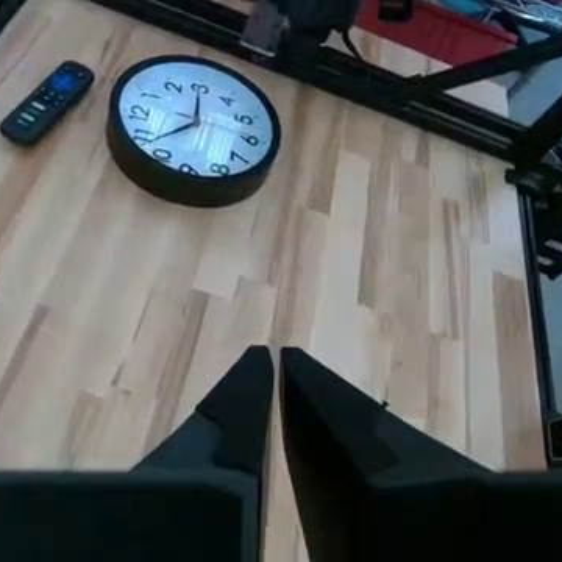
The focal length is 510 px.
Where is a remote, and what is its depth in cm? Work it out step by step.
Location: (60, 92)
Edges: (35, 90), (61, 116)
Apparent size = √((61 − 35)² + (116 − 90)²) = 37 px
Real size ≈ 4.8 cm
Depth = focal length × real size / apparent size = 510 × 4.8 / 37 = 66.2 cm
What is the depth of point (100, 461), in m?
0.44
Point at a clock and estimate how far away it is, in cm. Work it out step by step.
Location: (191, 117)
Edges: (108, 110), (276, 152)
Apparent size = √((276 − 108)² + (152 − 110)²) = 173 px
Real size ≈ 21.3 cm
Depth = focal length × real size / apparent size = 510 × 21.3 / 173 = 62.8 cm
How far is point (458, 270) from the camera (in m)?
0.69
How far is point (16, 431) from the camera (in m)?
0.43
